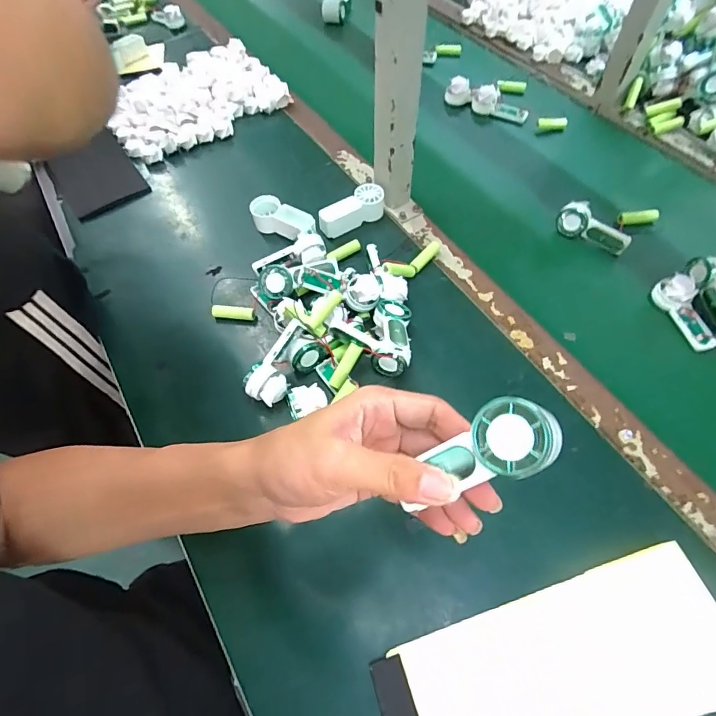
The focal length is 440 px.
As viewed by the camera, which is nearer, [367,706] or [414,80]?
[367,706]

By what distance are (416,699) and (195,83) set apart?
37.57 inches

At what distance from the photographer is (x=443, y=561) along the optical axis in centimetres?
39.6

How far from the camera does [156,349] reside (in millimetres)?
529

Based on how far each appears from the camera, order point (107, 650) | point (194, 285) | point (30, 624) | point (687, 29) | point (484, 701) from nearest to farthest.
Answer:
1. point (30, 624)
2. point (107, 650)
3. point (484, 701)
4. point (194, 285)
5. point (687, 29)

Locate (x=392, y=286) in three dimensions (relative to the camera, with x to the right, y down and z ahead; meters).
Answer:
(0.040, -0.085, 0.519)

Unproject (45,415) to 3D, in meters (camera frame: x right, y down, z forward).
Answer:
(-0.359, 0.066, 0.506)

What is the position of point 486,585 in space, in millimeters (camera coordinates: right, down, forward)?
(111, 196, 380)

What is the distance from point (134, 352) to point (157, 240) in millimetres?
197

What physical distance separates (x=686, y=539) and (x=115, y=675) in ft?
1.560

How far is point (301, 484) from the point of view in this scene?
0.241 m

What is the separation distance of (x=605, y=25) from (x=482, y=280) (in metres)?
0.657

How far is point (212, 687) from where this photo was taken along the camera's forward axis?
0.345m

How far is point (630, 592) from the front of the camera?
373mm

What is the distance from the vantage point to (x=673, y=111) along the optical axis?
0.718 metres

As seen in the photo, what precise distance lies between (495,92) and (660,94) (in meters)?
0.264

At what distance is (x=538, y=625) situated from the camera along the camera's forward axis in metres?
0.365

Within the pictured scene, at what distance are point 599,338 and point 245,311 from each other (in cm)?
46.5

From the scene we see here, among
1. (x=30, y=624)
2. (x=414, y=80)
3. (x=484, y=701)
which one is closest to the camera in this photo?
(x=30, y=624)

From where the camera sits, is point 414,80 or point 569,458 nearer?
point 569,458

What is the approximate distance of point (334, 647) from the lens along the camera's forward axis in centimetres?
36.9

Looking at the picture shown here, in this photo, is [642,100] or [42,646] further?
[642,100]

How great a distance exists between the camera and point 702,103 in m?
0.693
